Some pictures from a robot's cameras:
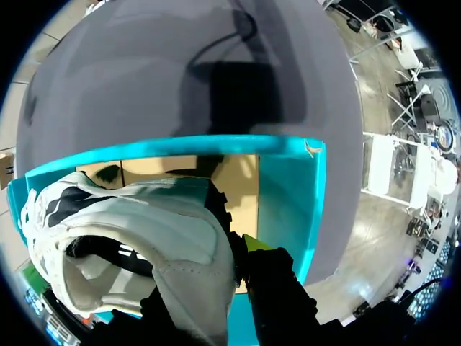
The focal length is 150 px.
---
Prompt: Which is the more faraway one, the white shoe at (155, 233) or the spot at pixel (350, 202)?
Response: The spot at pixel (350, 202) is further.

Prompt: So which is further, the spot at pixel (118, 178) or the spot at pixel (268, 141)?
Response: The spot at pixel (118, 178) is more distant.

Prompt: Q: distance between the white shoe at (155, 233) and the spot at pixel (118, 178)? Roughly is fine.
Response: They're about 20 cm apart.

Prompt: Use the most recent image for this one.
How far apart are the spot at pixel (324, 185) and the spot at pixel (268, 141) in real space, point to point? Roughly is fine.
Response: 4 cm or so.

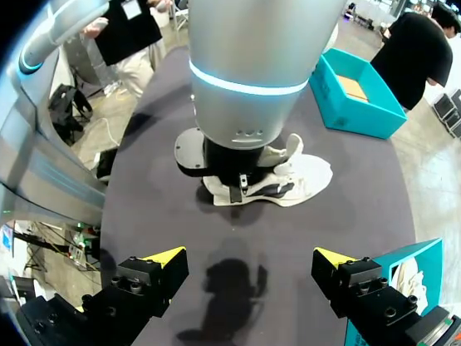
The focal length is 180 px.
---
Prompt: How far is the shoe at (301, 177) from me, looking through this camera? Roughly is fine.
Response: Somewhere near 33 cm.

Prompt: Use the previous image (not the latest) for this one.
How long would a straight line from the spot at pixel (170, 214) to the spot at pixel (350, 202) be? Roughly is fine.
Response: About 33 cm.

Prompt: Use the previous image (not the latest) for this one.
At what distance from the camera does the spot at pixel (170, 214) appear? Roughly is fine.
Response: Around 8 cm.

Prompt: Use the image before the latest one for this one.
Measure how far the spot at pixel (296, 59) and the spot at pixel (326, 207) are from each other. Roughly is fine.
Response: Close to 27 cm.

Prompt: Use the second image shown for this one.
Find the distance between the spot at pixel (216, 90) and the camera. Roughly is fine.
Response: It's 11 cm away.

